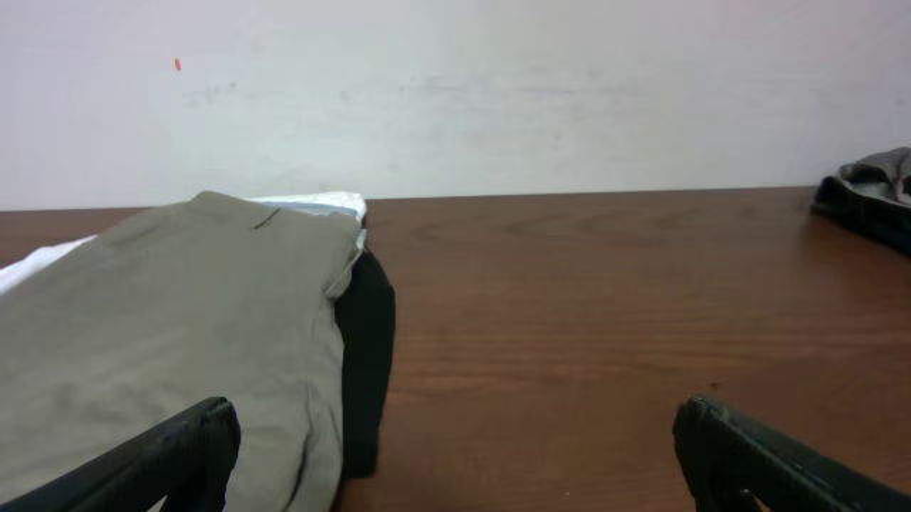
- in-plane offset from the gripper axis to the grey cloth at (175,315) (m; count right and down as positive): -0.219, 0.124
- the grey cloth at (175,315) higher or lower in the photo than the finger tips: higher
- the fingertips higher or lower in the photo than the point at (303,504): higher
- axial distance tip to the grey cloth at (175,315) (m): 0.227
